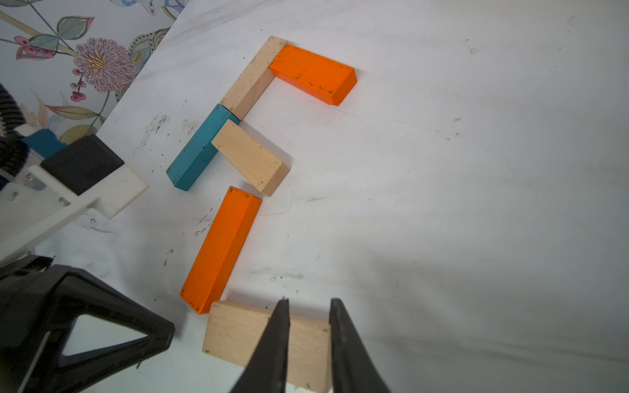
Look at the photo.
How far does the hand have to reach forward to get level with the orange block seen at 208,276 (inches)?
2.3

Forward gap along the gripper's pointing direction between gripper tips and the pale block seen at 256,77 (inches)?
7.2

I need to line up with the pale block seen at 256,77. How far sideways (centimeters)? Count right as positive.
-5.3

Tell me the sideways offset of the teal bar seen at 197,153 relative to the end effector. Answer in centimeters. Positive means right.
-11.1

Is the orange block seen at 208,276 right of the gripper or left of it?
left

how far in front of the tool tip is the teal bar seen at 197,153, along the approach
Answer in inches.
5.8

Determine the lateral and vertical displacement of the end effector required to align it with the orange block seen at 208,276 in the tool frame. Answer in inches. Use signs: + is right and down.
[-3.0, 1.6]

